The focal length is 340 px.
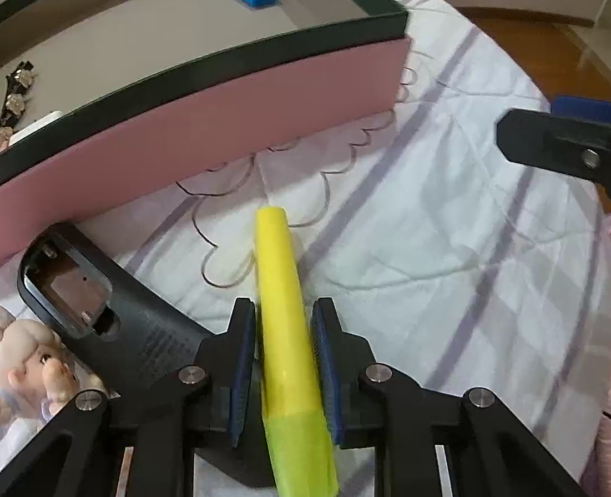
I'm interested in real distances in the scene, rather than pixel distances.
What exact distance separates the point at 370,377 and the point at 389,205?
0.277 feet

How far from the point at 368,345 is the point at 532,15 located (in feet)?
7.865

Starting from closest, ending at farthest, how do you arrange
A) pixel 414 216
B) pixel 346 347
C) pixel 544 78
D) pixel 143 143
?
pixel 346 347, pixel 143 143, pixel 414 216, pixel 544 78

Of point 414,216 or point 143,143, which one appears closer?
point 143,143

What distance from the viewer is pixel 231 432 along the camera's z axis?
6.6cm

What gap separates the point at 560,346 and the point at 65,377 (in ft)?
0.641

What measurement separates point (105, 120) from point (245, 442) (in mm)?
122

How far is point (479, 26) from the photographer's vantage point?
4.309ft

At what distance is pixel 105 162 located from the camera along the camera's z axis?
0.116m

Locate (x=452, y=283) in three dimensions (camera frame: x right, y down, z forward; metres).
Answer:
(0.061, 0.015, 0.131)

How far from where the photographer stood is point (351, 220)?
14.1 cm

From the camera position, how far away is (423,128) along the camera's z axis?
15.9 cm

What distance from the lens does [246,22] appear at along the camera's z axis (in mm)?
189

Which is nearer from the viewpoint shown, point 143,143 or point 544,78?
point 143,143

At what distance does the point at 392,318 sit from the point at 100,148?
5.09 inches

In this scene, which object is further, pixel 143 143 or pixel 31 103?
pixel 31 103

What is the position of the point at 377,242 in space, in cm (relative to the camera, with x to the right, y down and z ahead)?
(2.9, -0.2, 13.7)

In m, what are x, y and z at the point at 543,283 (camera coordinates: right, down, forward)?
(0.111, 0.018, 0.130)

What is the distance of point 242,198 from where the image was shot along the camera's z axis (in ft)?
0.475

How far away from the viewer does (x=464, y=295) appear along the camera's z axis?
0.424 feet

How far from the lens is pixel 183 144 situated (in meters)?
0.128

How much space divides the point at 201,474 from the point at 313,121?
0.514 feet

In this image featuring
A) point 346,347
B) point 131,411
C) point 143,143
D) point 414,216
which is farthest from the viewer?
point 414,216
